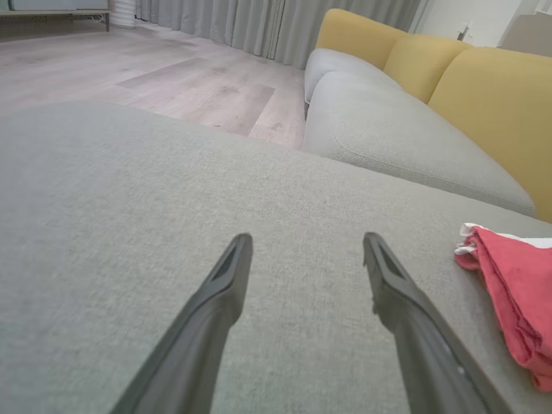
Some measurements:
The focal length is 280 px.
Q1. I need to know which is nearer the camera, the spot at pixel (376, 69) or the spot at pixel (227, 47).
A1. the spot at pixel (376, 69)

Q2. How far back from the lens is the spot at pixel (177, 57)? [m]
A2. 2.30 m

Q3. Measure the spot at pixel (539, 342) to the spot at pixel (337, 14), straight line. [m]
A3. 2.93 m

Q4. Checking: how far is the spot at pixel (334, 323) from my camera right now? [m]
A4. 0.18 m

